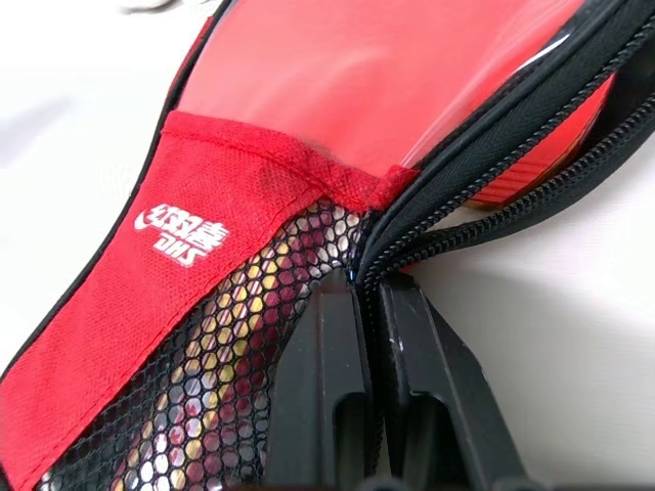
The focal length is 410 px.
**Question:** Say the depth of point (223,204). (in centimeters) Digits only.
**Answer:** 11.2

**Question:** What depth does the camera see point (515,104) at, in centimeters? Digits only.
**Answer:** 7.3

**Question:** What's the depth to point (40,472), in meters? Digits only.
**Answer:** 0.099

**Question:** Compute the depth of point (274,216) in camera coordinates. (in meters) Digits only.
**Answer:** 0.102

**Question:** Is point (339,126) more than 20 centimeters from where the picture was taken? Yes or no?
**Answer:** No

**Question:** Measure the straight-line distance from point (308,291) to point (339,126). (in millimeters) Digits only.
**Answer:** 48

